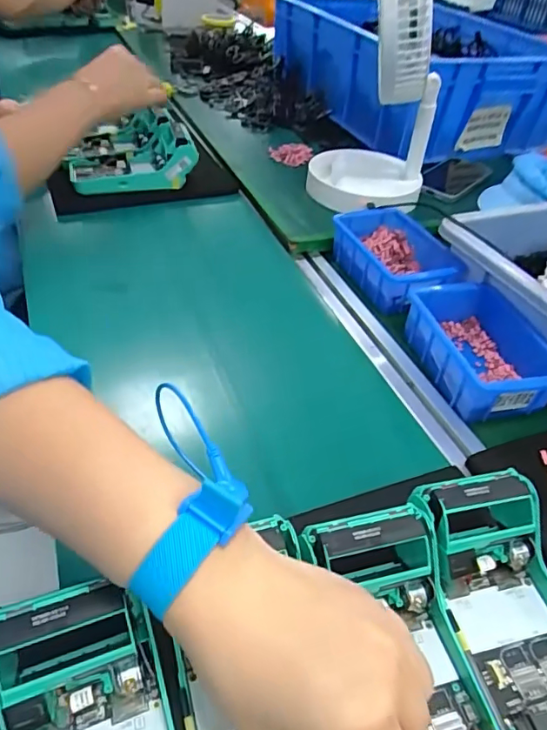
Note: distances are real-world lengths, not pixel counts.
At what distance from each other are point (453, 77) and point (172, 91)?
53.0 centimetres

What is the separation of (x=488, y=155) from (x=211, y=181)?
43.7 cm

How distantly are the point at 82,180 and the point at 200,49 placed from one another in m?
0.546

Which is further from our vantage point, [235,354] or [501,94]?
[235,354]

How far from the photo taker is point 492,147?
2.604 feet

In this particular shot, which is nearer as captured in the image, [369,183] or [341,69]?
[369,183]

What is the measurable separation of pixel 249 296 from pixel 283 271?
71mm

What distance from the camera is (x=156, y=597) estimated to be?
0.683ft

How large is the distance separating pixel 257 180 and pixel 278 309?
19.8 cm

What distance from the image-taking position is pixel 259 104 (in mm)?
882

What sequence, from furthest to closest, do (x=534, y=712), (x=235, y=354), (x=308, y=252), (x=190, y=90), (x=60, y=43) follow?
(x=60, y=43) → (x=190, y=90) → (x=235, y=354) → (x=308, y=252) → (x=534, y=712)

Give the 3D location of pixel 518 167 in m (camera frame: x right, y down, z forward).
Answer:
(0.323, -0.260, 0.684)

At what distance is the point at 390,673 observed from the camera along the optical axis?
19.7cm

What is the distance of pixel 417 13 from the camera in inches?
19.93

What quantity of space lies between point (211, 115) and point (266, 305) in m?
0.377

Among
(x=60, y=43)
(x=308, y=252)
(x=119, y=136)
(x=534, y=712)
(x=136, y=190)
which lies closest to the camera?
(x=534, y=712)

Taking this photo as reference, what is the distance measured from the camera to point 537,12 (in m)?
1.319

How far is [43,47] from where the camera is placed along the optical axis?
115.1 centimetres

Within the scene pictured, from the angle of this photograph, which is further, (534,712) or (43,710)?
(534,712)

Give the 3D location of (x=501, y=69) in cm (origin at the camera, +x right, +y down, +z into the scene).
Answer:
(30.2, -39.2, 68.9)

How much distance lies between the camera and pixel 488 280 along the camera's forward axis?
51.8 cm

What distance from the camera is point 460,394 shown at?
44.7 cm

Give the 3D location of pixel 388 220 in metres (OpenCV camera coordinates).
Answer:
(0.137, -0.172, 0.616)
